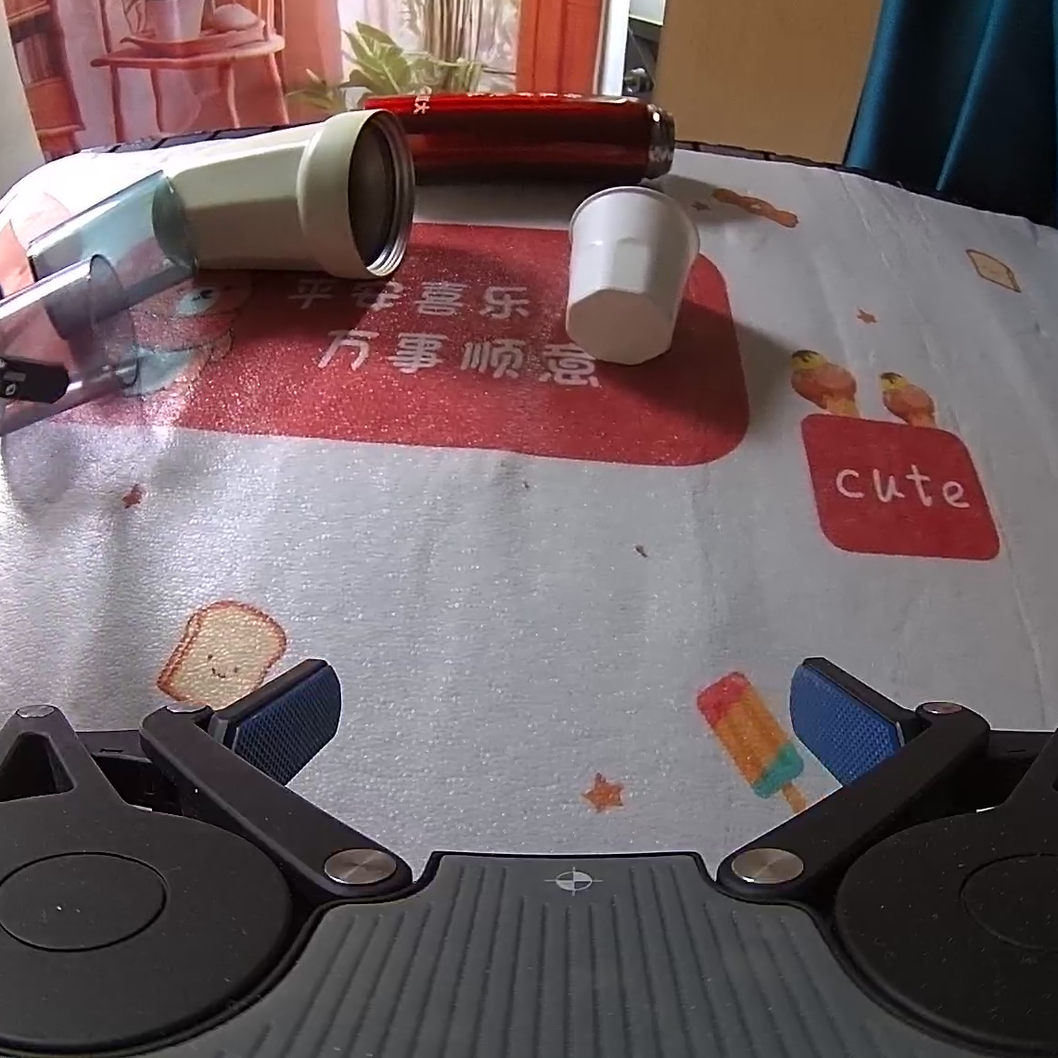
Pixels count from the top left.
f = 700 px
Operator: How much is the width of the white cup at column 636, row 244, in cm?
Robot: approximately 5 cm
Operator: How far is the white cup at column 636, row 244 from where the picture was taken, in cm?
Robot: approximately 29 cm
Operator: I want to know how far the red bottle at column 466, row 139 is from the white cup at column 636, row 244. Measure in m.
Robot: approximately 0.17 m
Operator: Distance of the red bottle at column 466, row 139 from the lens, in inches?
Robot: approximately 15 in
